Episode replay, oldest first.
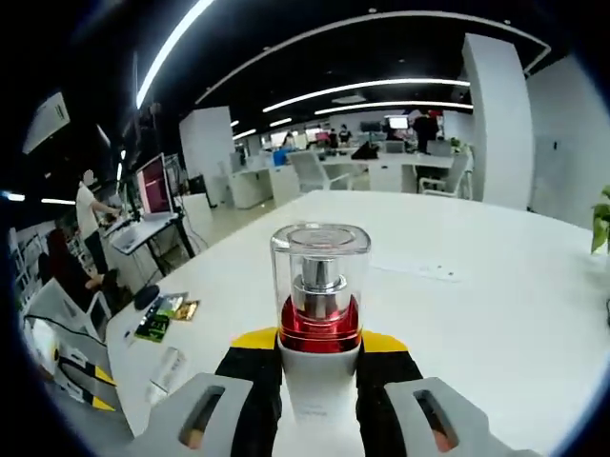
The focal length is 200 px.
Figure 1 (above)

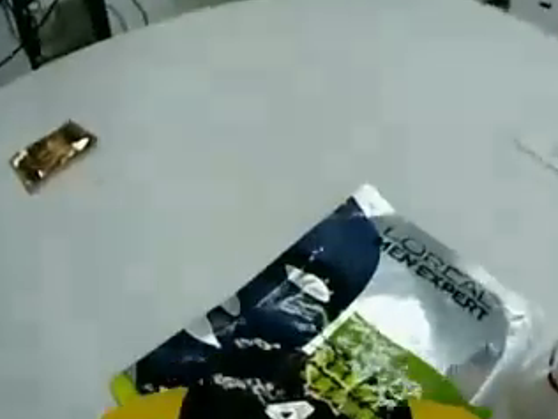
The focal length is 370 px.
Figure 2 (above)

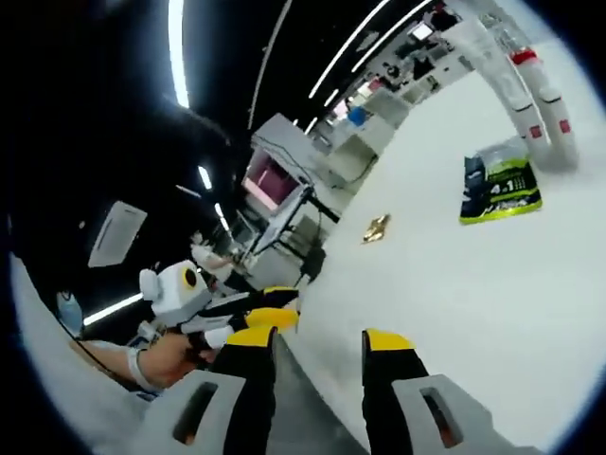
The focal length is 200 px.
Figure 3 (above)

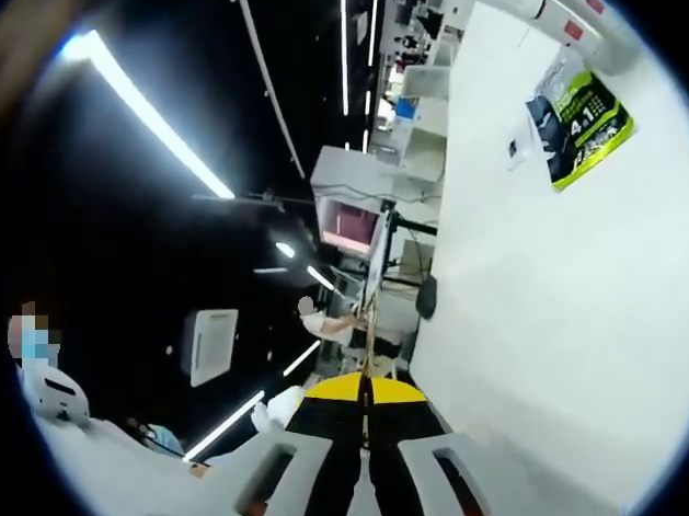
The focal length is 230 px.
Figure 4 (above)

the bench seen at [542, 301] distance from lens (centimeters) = 14.2
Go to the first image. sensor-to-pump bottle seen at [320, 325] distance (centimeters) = 7.7
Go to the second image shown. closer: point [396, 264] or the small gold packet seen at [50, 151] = point [396, 264]
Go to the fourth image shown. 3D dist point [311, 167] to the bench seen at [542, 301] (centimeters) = 509.6
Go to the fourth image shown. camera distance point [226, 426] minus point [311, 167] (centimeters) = -215.1
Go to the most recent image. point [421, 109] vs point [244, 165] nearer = point [421, 109]
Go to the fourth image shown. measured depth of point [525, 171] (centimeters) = 19.7
